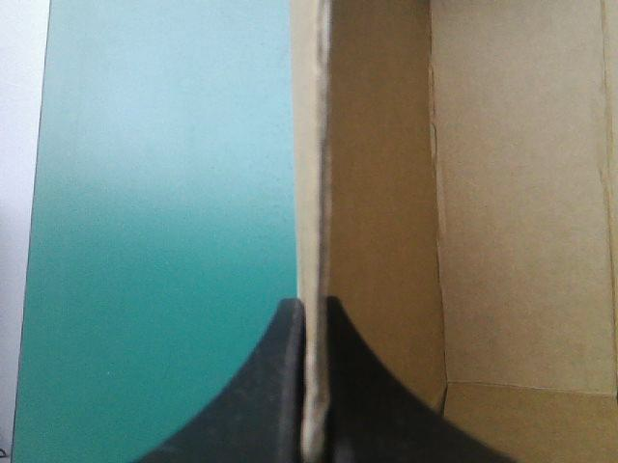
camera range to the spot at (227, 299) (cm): 41.5
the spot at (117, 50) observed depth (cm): 48.8
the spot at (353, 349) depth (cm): 9.0
